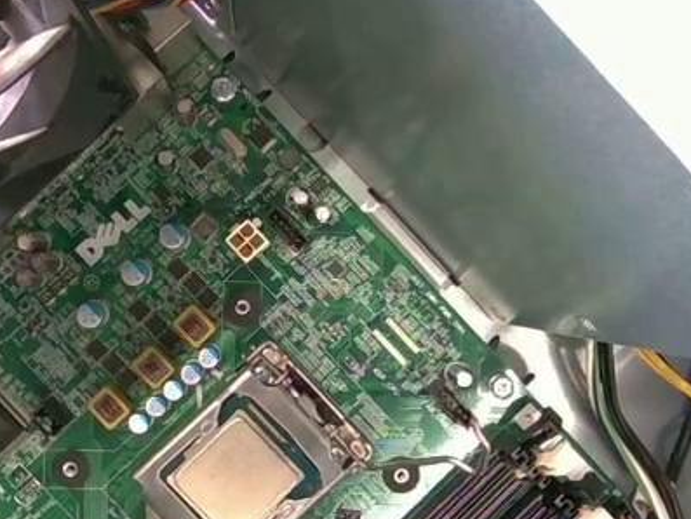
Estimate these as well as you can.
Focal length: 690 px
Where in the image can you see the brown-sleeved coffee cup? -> No brown-sleeved coffee cup in this image
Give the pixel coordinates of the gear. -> Gear not visible
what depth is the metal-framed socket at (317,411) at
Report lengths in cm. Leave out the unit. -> 22
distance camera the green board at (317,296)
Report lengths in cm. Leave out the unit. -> 22
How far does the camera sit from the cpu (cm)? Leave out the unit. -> 21
